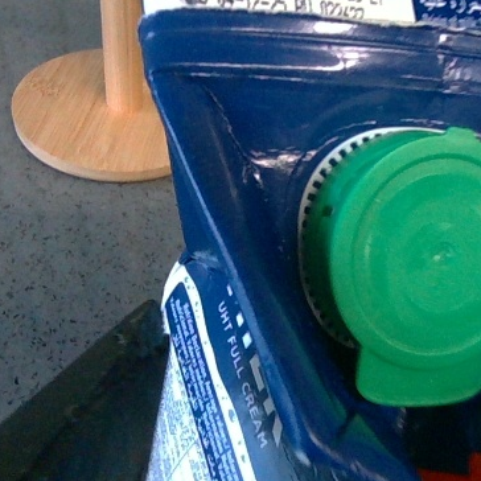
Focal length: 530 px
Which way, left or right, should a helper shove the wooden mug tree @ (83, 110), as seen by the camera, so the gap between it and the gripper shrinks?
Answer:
right
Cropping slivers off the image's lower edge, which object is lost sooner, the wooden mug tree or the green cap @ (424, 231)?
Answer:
the green cap
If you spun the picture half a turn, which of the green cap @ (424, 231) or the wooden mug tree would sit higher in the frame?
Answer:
the green cap
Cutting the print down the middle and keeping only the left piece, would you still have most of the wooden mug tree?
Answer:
yes
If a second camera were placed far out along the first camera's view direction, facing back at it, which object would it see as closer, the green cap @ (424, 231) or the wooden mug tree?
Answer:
the wooden mug tree
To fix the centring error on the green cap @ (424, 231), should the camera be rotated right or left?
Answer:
right
